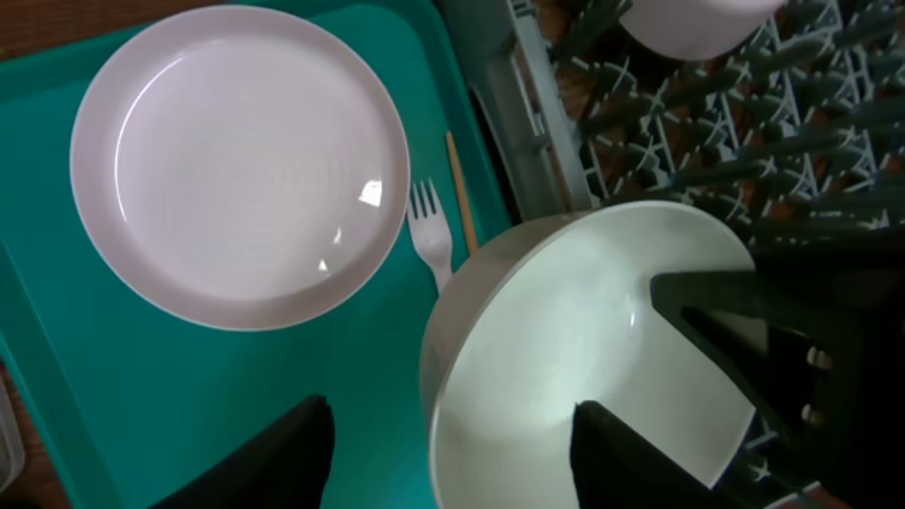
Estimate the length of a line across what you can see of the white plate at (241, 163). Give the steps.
Physical size ≈ 18.5 cm
Opposite edges: (69, 168), (409, 168)
Size in the image = 409 − 69 = 340 px
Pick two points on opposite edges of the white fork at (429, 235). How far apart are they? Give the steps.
Physical size ≈ 2.5 cm
Opposite edges: (412, 241), (448, 230)
Size in the image = √((448 − 412)² + (241 − 230)²) = 38 px
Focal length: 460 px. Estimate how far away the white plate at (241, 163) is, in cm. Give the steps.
Depth = focal length × physical size / size in the image = 460 × 18.5 / 340 = 25.0 cm
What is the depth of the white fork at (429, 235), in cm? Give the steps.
Depth = focal length × physical size / size in the image = 460 × 2.5 / 38 = 30.3 cm
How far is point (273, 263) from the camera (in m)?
0.28
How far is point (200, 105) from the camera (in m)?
0.27
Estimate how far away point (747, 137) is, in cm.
32.2
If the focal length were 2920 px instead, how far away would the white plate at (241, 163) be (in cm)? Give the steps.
Depth = focal length × physical size / size in the image = 2920 × 18.5 / 340 = 158.9 cm
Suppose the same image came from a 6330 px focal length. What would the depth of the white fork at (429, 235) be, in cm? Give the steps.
Depth = focal length × physical size / size in the image = 6330 × 2.5 / 38 = 416.4 cm
